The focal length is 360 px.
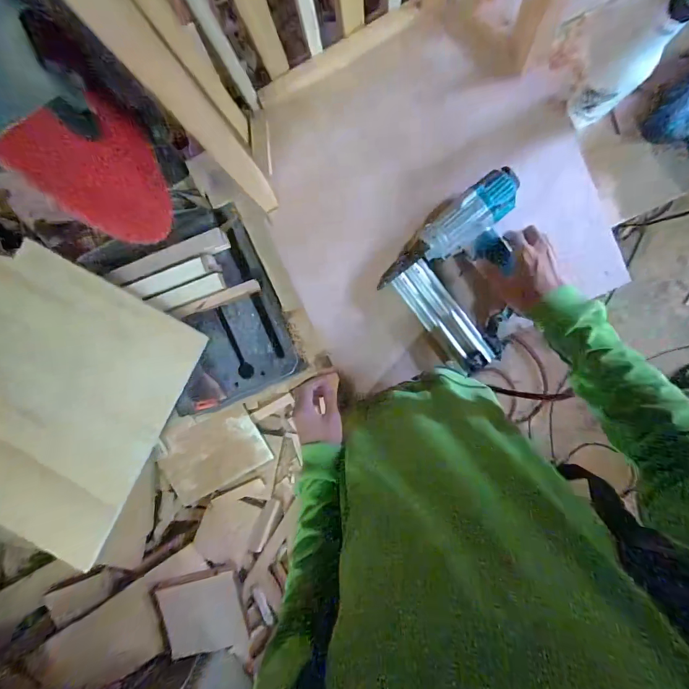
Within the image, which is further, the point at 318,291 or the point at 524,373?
the point at 524,373

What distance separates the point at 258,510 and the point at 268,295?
101.1cm

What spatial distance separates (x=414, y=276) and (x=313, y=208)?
205 mm

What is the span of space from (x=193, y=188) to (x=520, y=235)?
0.528 m

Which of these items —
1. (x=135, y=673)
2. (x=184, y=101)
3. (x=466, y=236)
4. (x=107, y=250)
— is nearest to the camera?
(x=184, y=101)

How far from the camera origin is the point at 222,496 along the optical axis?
1.310m

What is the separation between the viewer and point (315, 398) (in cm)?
56.2

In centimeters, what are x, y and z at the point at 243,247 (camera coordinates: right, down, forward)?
(-17.9, -17.2, 63.5)

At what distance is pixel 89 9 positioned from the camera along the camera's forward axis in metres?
0.262

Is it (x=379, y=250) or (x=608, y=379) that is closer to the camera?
(x=608, y=379)

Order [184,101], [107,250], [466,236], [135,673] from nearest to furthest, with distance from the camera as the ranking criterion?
[184,101] → [466,236] → [107,250] → [135,673]

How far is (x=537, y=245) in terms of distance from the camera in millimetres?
464

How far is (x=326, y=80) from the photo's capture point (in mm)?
543

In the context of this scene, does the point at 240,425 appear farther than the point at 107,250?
Yes

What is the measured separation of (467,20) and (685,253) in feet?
3.928

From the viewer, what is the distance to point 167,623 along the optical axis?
4.113 feet

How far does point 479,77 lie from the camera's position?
0.529 m

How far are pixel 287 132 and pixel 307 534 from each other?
594 mm

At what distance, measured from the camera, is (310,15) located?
466 millimetres

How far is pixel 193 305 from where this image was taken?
0.609 meters

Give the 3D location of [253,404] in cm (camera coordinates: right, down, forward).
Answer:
(-33.5, 22.2, 131.2)

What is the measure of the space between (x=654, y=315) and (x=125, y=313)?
1.565m

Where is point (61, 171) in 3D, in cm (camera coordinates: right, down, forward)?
(-41.0, -25.2, 51.8)
